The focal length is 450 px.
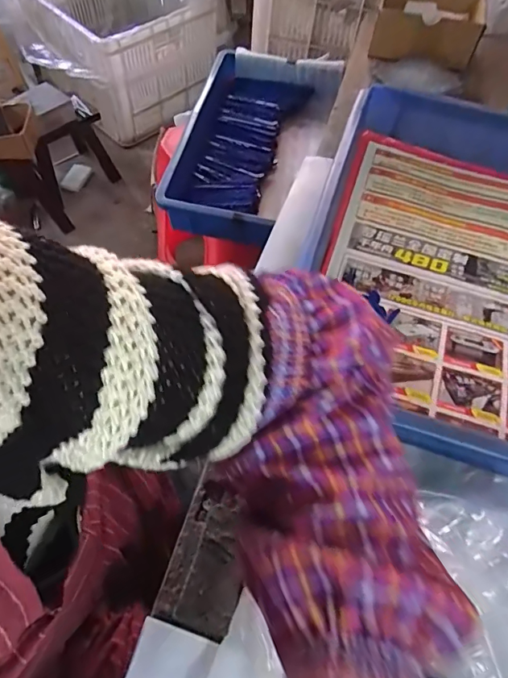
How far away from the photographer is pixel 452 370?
44.2cm

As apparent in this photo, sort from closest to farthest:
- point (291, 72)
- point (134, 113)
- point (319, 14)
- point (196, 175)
point (196, 175) → point (291, 72) → point (319, 14) → point (134, 113)

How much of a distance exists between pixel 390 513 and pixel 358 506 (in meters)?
0.020

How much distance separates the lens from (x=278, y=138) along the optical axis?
2.741 feet

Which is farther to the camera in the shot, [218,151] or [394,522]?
[218,151]

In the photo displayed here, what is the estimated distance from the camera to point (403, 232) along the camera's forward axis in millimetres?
523

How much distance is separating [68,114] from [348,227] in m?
1.002

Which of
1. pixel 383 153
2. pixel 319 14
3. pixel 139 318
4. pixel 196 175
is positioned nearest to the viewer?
pixel 139 318

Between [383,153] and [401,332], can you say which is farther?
[383,153]

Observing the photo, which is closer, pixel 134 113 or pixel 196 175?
pixel 196 175

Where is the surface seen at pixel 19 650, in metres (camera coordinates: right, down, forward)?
(-0.112, 0.148, 0.220)

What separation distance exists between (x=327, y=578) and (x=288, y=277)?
145 millimetres

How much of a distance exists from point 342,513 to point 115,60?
1.398 m

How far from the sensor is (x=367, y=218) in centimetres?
52.9

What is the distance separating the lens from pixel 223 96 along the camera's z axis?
2.759 feet

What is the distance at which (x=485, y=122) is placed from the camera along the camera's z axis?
56.0 centimetres

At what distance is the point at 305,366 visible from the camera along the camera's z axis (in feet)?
0.754

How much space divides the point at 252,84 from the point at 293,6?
0.454m

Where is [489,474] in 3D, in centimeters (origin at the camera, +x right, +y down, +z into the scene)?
(19.7, 11.3, 39.5)

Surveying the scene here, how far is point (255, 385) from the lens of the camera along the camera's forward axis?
0.687 feet

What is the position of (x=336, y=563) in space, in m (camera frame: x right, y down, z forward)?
(0.032, 0.086, 0.181)

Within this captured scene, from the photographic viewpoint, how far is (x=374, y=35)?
68.7cm

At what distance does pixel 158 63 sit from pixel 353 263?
1191 millimetres
